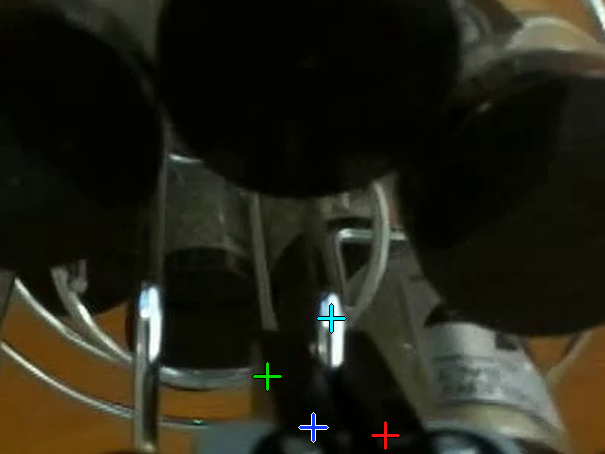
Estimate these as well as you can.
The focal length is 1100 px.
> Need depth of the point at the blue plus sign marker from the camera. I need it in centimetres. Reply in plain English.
13.3cm, roughly.
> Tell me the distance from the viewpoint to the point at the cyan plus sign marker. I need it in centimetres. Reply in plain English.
It's 16.6cm away.
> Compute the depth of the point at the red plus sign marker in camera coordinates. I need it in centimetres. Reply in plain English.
Maybe 13.5cm.
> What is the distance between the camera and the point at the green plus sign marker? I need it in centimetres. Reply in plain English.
15.5cm from the camera.
